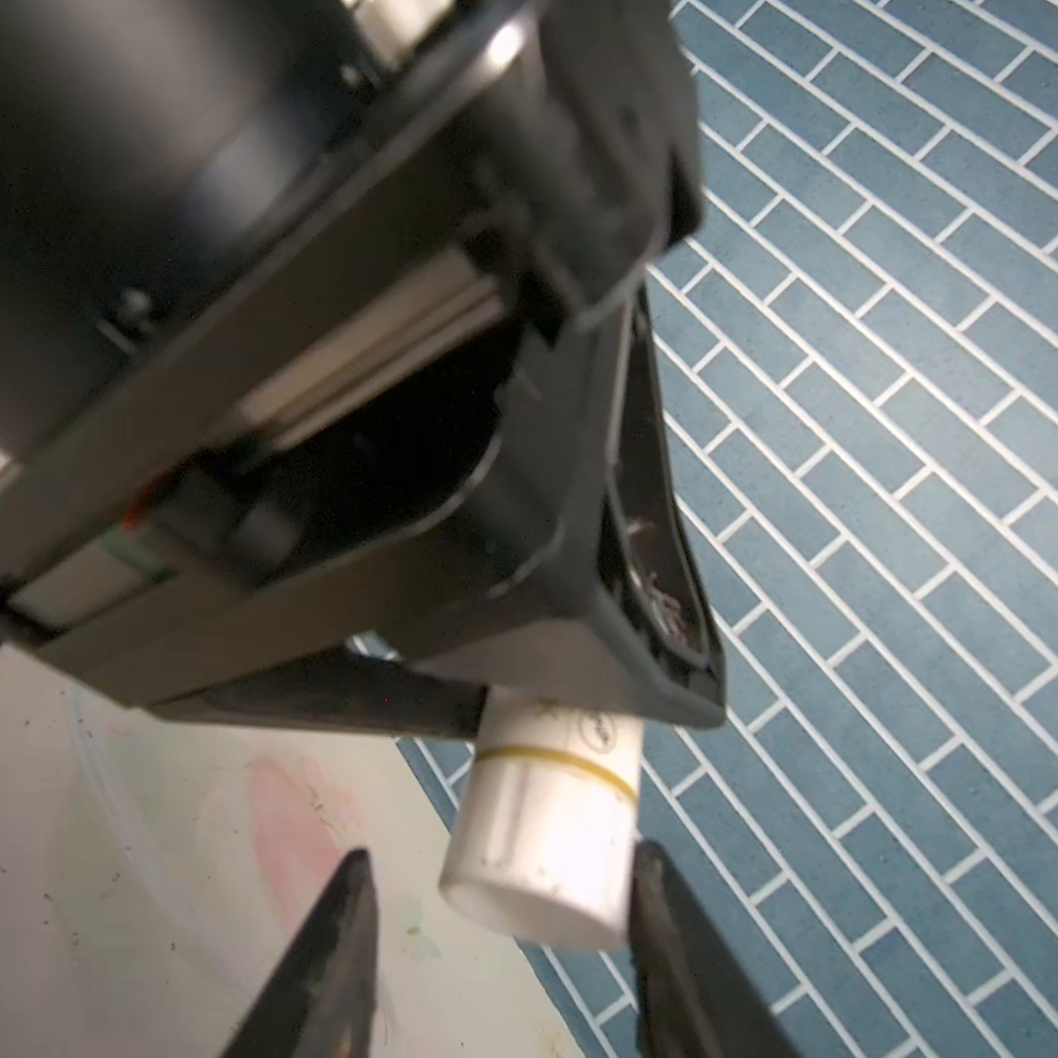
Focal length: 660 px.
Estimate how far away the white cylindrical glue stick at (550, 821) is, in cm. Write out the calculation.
True size ≈ 2.3 cm
Opposite edges: (461, 802), (633, 839)
Size in the image = √((633 − 461)² + (839 − 802)²) = 176 px
Distance from the camera = focal length × true size / size in the image = 660 × 2.3 / 176 = 8.6 cm
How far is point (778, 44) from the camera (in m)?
0.637
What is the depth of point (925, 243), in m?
0.564
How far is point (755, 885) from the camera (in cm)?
52.9
